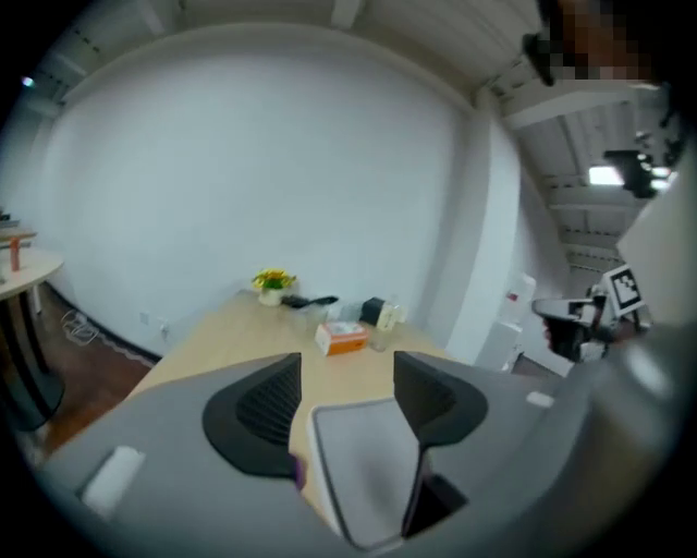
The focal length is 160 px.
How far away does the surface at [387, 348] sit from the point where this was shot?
roughly 62.2 cm

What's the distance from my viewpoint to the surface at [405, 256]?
roughly 104.0 cm

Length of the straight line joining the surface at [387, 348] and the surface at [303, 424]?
roughly 45.1 cm

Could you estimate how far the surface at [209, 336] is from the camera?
roughly 39.1 cm

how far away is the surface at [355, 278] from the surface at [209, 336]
roughly 76.7 cm

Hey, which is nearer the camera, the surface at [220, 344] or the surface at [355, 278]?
the surface at [220, 344]

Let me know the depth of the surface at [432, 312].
roughly 115.2 cm

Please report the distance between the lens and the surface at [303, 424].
roughly 24.3 cm

